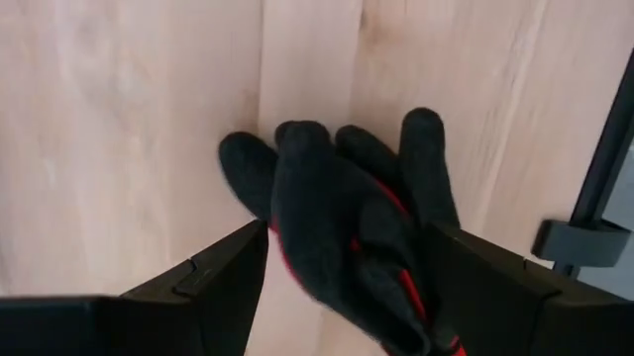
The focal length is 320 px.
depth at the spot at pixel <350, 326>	0.212 meters
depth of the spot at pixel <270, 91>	0.163 meters
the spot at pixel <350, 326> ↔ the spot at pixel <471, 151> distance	0.135 meters
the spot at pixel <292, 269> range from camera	0.131 meters
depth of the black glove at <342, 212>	0.136 meters
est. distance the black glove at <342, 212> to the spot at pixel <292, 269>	0.031 meters
